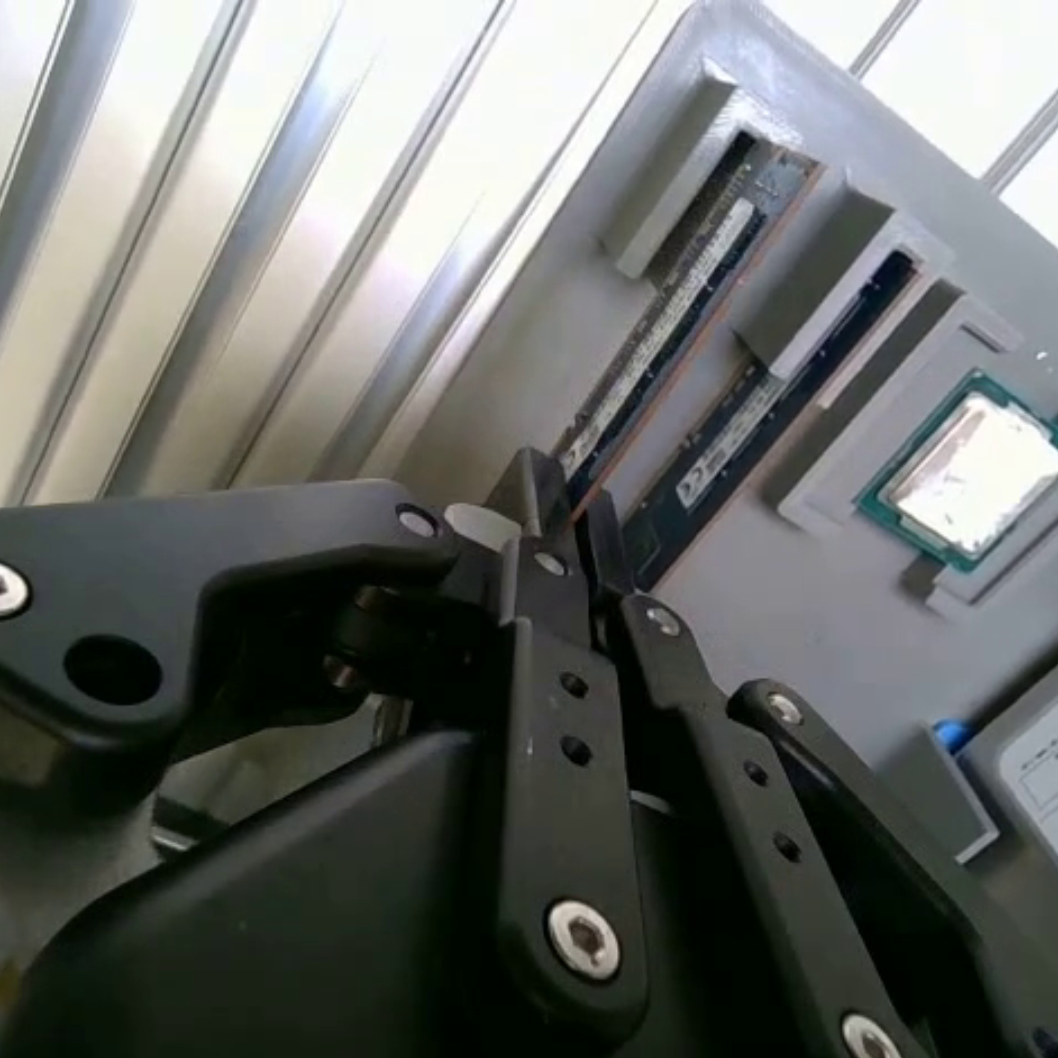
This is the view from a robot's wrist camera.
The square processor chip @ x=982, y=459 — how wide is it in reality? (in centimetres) 3.6 centimetres
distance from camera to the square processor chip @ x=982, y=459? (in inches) 7.5 inches
